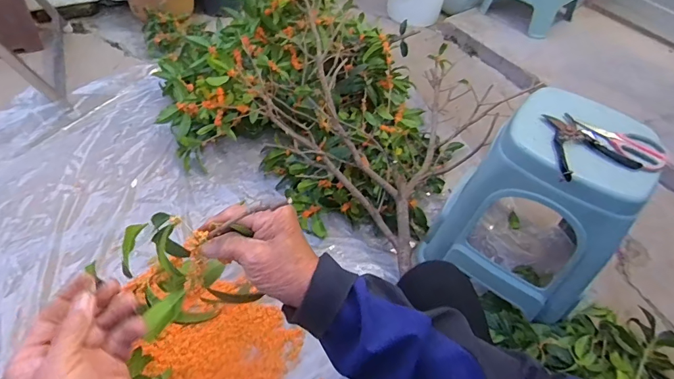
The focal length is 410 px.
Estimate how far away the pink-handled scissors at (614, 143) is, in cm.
78.7
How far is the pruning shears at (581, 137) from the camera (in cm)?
79.3
